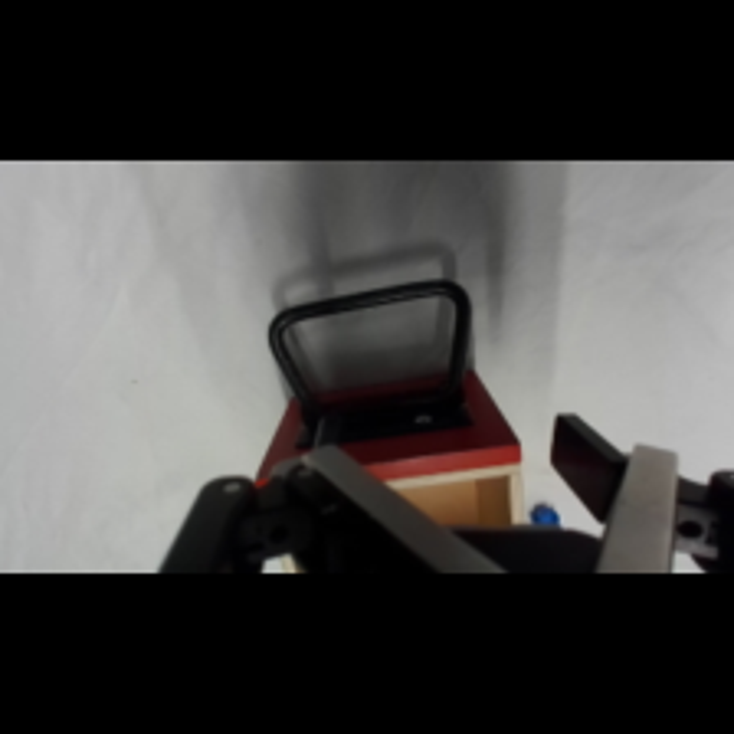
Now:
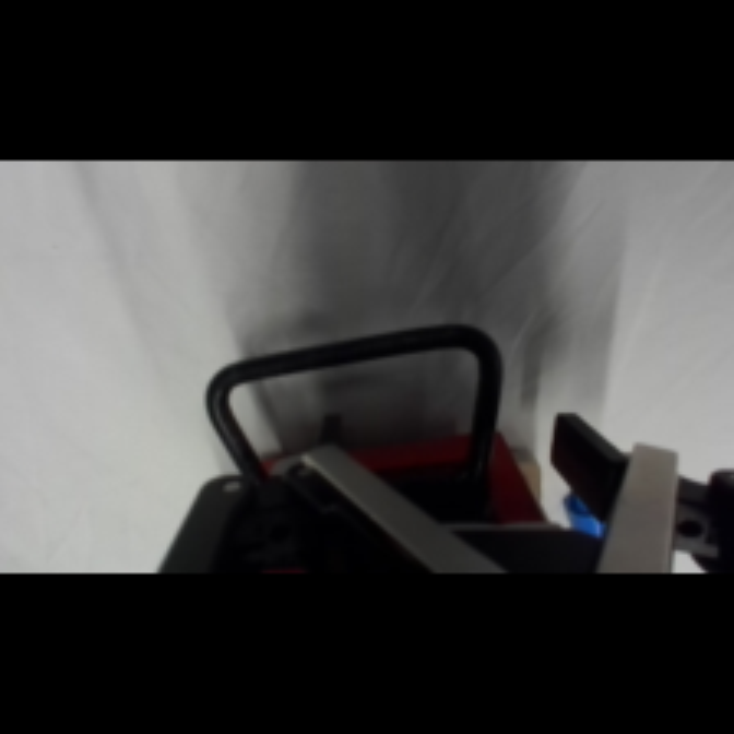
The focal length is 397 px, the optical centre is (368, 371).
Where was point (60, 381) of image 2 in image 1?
[180, 452]
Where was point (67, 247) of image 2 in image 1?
[192, 374]
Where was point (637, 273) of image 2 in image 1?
[562, 384]
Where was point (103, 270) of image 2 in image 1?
[214, 387]
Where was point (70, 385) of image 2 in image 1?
[187, 454]
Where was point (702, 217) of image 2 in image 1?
[601, 353]
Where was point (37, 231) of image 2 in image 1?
[173, 365]
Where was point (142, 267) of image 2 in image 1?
[240, 385]
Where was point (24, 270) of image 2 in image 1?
[162, 387]
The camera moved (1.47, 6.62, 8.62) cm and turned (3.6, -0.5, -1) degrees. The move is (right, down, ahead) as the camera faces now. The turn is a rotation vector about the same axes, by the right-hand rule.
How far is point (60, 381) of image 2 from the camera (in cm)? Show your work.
In image 1: (180, 452)
Lens distortion: small
With the camera's turn undone = (180, 452) rotated by (-3.6, 0.5, 1) degrees = (180, 475)
Shift in x = 180 − 60 = 120 px
Pixels from centre = 180 − 368 = -188 px
Depth = (focal length × move right − pixels from centre × move ahead) / shift = (397 × 1.47 − (-188) × 8.62) / 120 = (583.59 − (-1620.56)) / 120 = 2204.15 / 120 = 18.4 cm
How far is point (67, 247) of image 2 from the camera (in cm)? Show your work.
In image 1: (192, 374)
Lens distortion: small
With the camera's turn undone = (192, 374) rotated by (-3.6, 0.5, 1) degrees = (196, 396)
Shift in y = 396 − 247 = 149 px
Pixels from centre = 396 − 371 = 25 px
Depth = (focal length × move down − pixels from centre × move ahead) / shift = (397 × 6.62 − 25 × 8.62) / 149 = (2628.14 − 215.5) / 149 = 2412.64 / 149 = 16.2 cm
